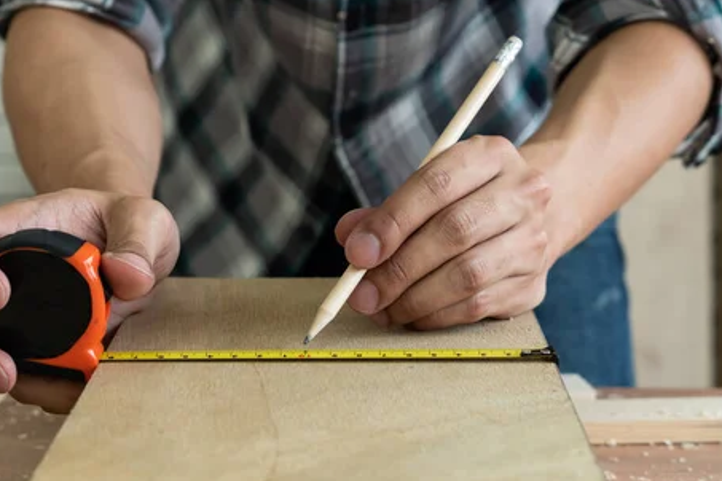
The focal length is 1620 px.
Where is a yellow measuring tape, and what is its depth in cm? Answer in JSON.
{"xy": [327, 354], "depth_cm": 75.4}
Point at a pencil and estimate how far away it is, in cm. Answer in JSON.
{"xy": [437, 147], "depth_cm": 79.4}
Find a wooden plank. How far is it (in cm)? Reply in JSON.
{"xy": [314, 422], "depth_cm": 66.7}
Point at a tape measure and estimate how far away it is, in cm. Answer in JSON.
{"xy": [80, 314], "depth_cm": 74.8}
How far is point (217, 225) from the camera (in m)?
1.113
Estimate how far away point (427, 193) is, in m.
0.762
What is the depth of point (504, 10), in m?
1.036
